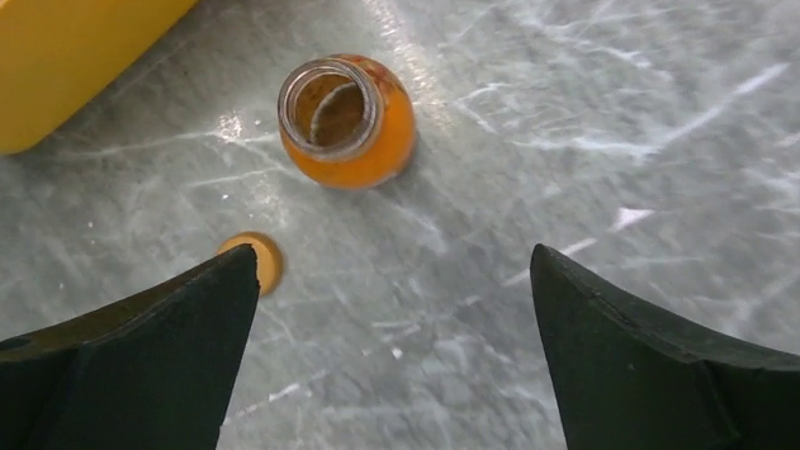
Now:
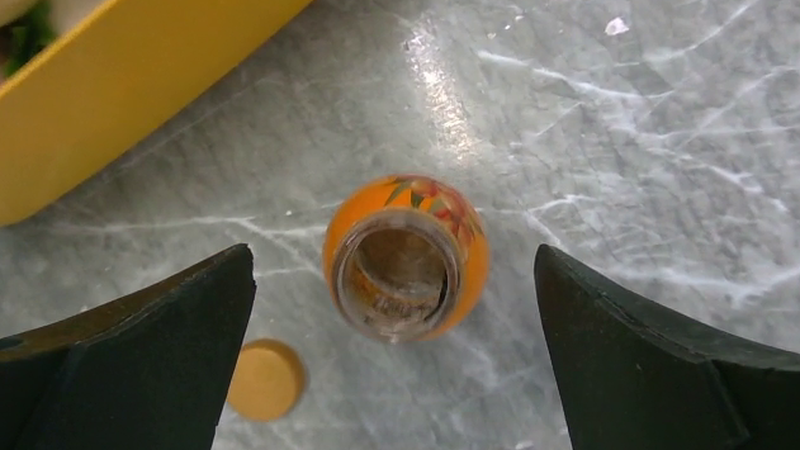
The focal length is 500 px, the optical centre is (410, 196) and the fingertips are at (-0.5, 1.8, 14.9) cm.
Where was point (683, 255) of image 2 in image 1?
[591, 125]
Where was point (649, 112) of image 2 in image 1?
[551, 7]
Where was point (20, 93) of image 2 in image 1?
[17, 7]
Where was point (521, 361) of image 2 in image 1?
[463, 228]
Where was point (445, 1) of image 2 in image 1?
out of view
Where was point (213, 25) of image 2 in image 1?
out of view
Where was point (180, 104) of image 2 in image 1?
[156, 35]
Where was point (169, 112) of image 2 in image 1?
[146, 42]
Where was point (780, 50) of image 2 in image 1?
out of view
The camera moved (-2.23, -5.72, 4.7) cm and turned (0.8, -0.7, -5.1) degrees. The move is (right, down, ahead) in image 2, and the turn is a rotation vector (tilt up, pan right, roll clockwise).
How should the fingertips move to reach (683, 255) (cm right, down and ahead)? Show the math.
Same point in image 1: (591, 125)
Lens distortion: small
Without the rotation = (591, 125) rotated by (-0.8, 0.7, 5.1) degrees = (603, 148)
Shift in y = 148 - 255 = -107 px
Pixels from centre = 148 - 196 = -48 px
Depth = (focal length * move down - pixels from centre * move ahead) / shift = (500 * (-5.72) - (-48) * 4.7) / (-107) = (-2860 - (-225.6)) / (-107) = -2634.4 / (-107) = 24.6 cm
Right of the camera ≈ 13.6 cm
Down from the camera ≈ 2.9 cm
Offset = (right, down, depth) - fingertips = (13.6, 2.9, 24.6) - (-0.5, 1.8, 14.9) = (14.1, 1.1, 9.7) cm
Is that point where the fingertips would close? no
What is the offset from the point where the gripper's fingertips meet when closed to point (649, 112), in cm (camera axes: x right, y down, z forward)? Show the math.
Same point in image 1: (551, 7)
Lens distortion: small
Without the rotation = (551, 7) rotated by (-0.8, 0.7, 5.1) degrees = (573, 28)
Shift in y = 28 - 112 = -84 px
Pixels from centre = 28 - 196 = -168 px
Depth = (focal length * move down - pixels from centre * move ahead) / shift = (500 * (-5.72) - (-168) * 4.7) / (-84) = (-2860 - (-789.6)) / (-84) = -2070.4 / (-84) = 24.6 cm
Right of the camera ≈ 11.9 cm
Down from the camera ≈ -4.2 cm
Offset = (right, down, depth) - fingertips = (11.9, -4.2, 24.6) - (-0.5, 1.8, 14.9) = (12.4, -6.0, 9.7) cm
Is that point where the fingertips would close? no
